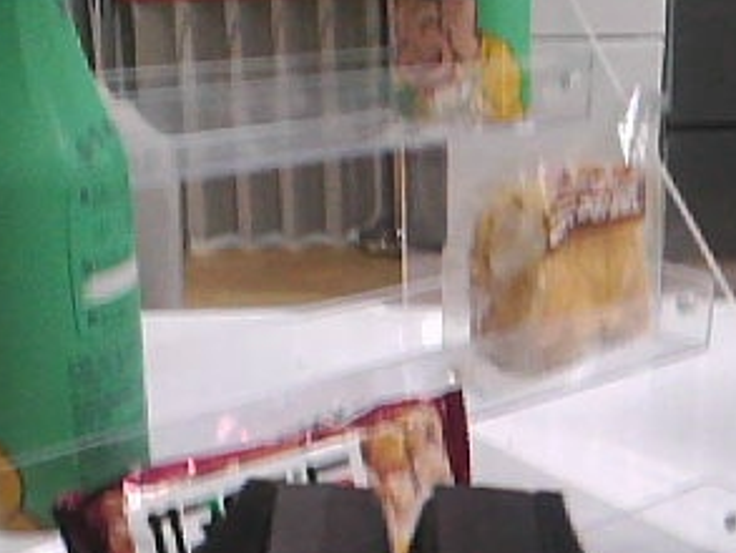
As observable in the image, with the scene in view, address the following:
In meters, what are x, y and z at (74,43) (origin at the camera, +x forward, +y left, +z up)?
(0.377, 0.089, 0.070)

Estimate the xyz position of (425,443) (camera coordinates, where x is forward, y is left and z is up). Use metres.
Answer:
(0.409, -0.019, -0.056)

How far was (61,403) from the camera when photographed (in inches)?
14.84

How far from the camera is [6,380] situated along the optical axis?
37.2cm

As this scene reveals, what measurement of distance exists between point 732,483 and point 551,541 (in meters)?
0.565

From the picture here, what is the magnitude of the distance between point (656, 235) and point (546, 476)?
7.22 inches

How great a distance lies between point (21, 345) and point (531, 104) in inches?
10.90

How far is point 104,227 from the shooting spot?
374 millimetres

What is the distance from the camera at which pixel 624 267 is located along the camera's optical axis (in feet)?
1.666

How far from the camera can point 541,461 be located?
2.203ft

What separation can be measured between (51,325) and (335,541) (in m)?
0.282

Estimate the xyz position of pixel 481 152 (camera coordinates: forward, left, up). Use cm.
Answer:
(57.8, -5.3, 5.8)

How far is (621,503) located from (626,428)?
98 mm

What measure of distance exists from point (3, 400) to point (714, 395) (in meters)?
0.502

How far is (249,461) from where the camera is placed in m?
0.376

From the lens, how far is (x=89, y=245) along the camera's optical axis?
371mm

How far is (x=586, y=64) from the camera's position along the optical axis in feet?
1.901

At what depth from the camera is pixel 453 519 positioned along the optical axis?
0.105m
